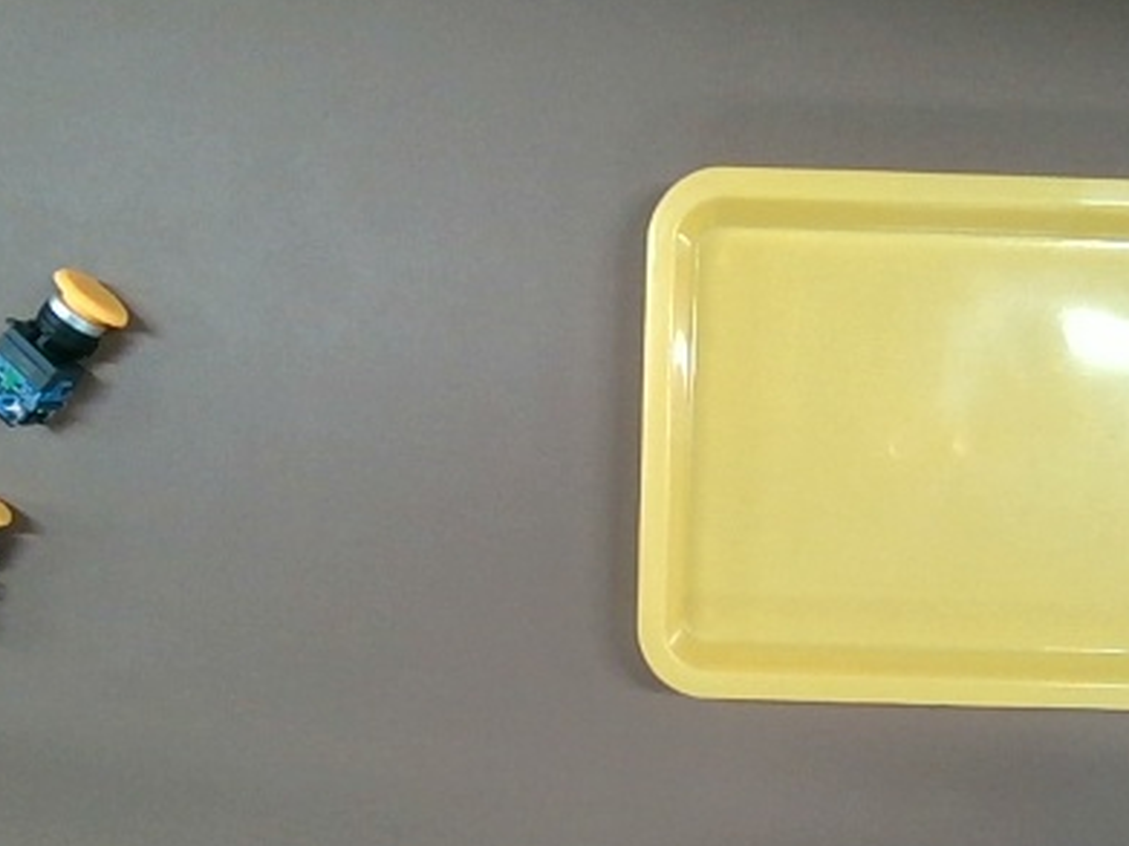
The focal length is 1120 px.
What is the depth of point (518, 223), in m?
0.576
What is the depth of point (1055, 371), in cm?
58.2
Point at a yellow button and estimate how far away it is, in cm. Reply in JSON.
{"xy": [85, 293], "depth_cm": 55.6}
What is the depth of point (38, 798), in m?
0.611
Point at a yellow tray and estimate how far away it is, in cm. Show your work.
Location: (977, 423)
Edges: (969, 702), (985, 177)
Size in the image = sqrt((985 - 969)**2 + (702 - 177)**2) = 525 px
Real size ~ 26.5 cm
Distance = focal length * real size / size in the image = 1120 * 26.5 / 525 = 56.5 cm
